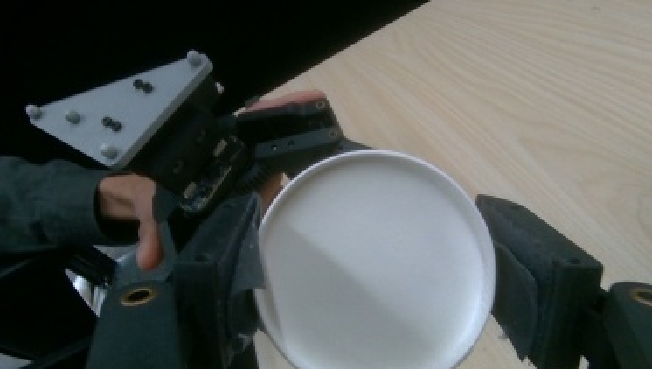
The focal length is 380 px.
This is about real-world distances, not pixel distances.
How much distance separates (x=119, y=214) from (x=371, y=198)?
0.841ft

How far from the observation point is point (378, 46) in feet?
1.55

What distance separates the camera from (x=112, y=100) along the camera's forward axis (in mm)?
174

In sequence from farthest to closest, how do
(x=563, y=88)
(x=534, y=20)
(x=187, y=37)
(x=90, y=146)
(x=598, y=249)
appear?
(x=187, y=37) → (x=534, y=20) → (x=563, y=88) → (x=598, y=249) → (x=90, y=146)

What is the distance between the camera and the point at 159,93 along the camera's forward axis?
17.1cm

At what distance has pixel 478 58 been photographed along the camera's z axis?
1.235 ft

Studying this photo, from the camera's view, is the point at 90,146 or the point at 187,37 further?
the point at 187,37

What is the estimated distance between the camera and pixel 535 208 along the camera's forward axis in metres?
0.24

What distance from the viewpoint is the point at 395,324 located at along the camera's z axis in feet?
0.27

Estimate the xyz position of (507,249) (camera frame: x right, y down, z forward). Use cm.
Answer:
(4.1, 1.5, 8.4)

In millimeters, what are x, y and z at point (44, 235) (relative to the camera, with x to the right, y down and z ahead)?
(-235, 42, 317)

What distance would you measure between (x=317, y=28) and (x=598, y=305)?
0.68 m

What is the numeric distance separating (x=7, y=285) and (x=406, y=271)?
1.352 ft

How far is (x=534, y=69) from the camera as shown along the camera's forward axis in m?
0.33

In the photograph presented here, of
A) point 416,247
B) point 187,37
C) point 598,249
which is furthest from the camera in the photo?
point 187,37

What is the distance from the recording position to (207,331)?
7.0 centimetres

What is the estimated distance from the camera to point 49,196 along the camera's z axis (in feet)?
0.99

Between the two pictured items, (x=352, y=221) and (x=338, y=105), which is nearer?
(x=352, y=221)

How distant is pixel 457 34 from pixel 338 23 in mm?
314

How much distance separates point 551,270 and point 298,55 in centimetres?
68.2

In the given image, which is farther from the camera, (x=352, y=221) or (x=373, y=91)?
(x=373, y=91)

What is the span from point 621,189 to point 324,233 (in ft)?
0.76

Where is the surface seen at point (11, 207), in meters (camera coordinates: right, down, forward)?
(-0.258, 0.019, 0.313)
